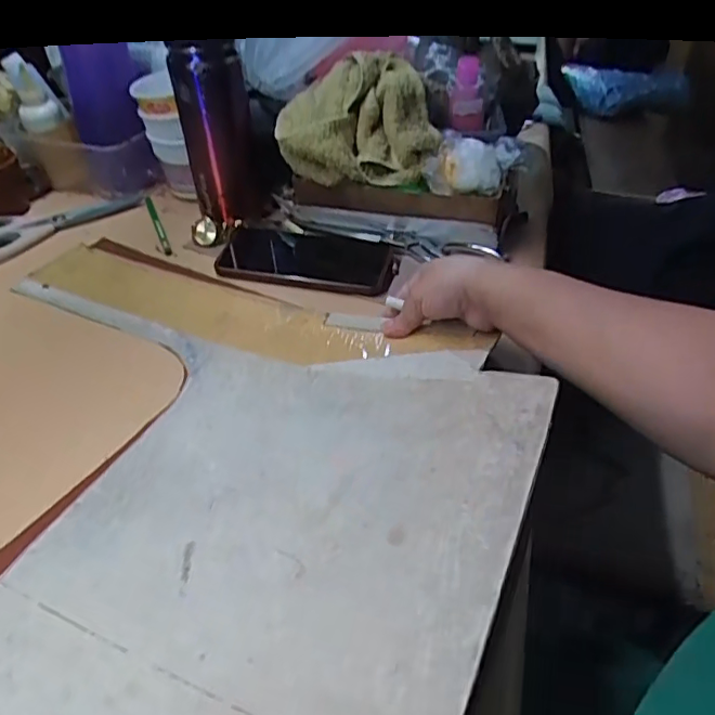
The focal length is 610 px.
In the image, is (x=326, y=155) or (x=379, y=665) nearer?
(x=379, y=665)

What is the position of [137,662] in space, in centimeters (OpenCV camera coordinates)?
(-11.5, 15.9, 31.9)

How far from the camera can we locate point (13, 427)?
19.96 inches

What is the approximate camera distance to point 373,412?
1.399 ft

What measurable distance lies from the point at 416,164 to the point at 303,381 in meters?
0.25

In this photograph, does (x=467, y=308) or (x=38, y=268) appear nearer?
(x=467, y=308)

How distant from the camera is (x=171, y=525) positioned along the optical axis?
381 mm

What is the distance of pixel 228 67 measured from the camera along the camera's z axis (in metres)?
0.58

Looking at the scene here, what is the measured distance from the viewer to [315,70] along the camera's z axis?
68.5 centimetres

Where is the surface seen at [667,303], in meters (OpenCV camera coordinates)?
(0.192, -0.033, 0.378)

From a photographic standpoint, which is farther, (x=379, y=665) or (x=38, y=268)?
(x=38, y=268)

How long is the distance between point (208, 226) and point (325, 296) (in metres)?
0.16

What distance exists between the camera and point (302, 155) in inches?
23.48

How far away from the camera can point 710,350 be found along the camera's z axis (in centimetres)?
34.8

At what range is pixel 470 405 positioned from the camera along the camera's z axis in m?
0.41

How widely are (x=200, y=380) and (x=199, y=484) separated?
0.352 ft

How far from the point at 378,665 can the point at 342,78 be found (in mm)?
517

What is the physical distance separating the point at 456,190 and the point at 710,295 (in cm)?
43.0

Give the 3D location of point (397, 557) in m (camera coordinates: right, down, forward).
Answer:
(0.022, 0.111, 0.339)

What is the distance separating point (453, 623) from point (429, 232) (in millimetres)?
414

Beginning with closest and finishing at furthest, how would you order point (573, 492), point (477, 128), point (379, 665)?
1. point (379, 665)
2. point (477, 128)
3. point (573, 492)

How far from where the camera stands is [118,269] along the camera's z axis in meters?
0.61

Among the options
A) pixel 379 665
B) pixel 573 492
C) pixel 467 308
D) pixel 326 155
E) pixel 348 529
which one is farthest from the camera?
pixel 573 492
